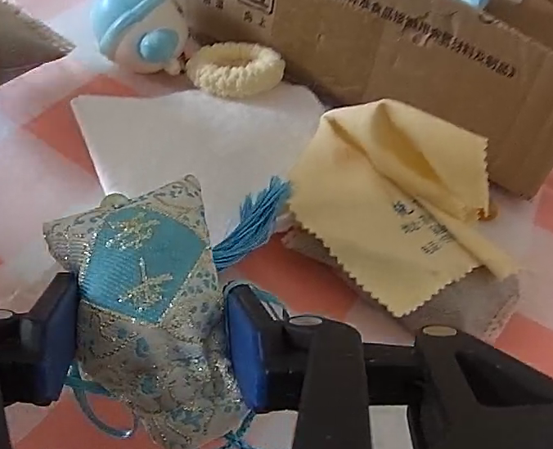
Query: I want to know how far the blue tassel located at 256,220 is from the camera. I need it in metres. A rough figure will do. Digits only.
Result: 0.23
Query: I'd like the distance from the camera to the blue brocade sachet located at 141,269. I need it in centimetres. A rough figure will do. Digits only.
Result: 13
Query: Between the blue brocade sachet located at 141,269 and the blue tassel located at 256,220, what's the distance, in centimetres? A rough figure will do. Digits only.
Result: 10
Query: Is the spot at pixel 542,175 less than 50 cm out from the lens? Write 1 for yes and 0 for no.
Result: 1
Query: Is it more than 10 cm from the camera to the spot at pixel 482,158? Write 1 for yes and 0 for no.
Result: 1
